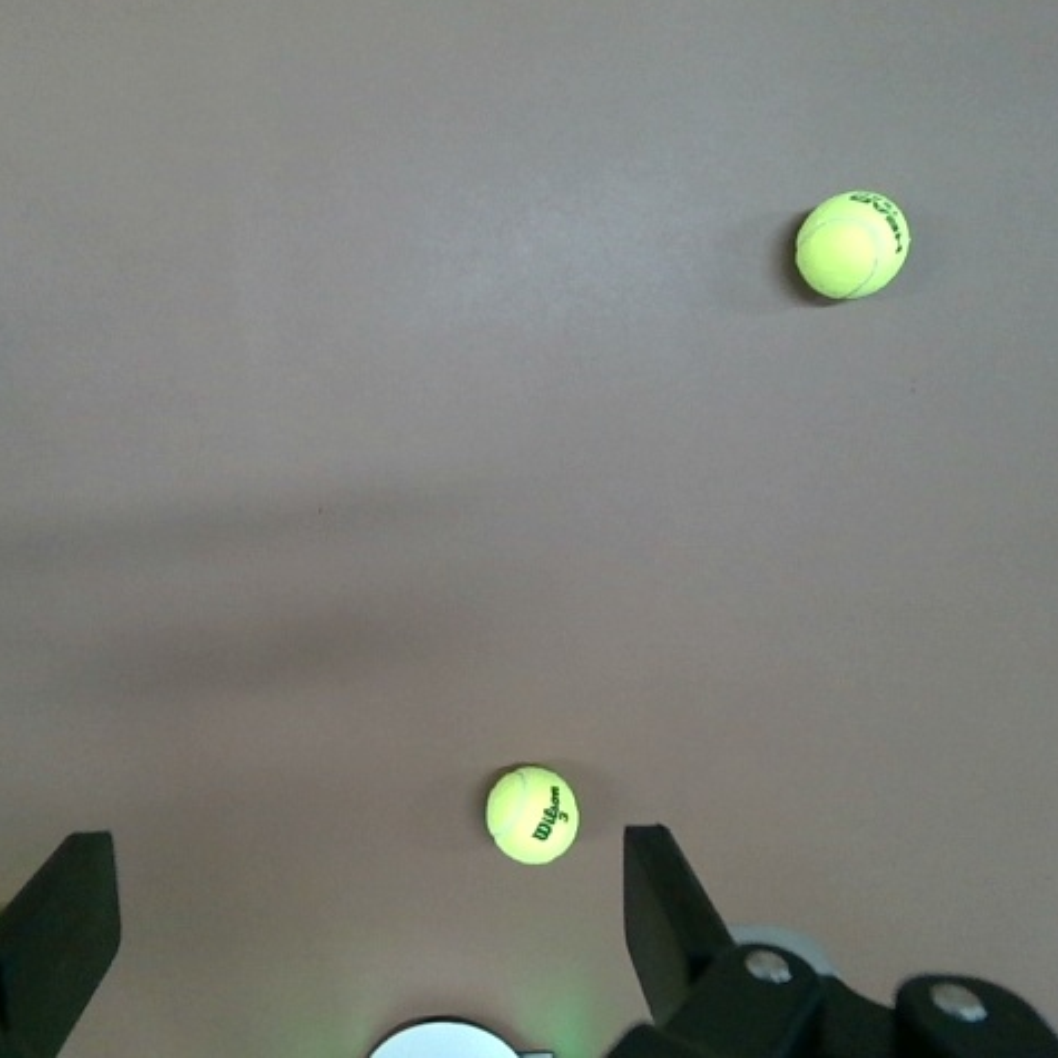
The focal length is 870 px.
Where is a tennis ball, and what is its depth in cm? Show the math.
Location: (851, 246)
Endpoints: (853, 192), (853, 297)
Apparent size = 297 - 192 = 105 px
Physical size ≈ 6.4 cm
Depth = focal length · physical size / apparent size = 870 · 6.4 / 105 = 53.0 cm
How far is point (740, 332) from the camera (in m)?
0.604
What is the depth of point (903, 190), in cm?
58.2
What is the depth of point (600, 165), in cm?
58.4
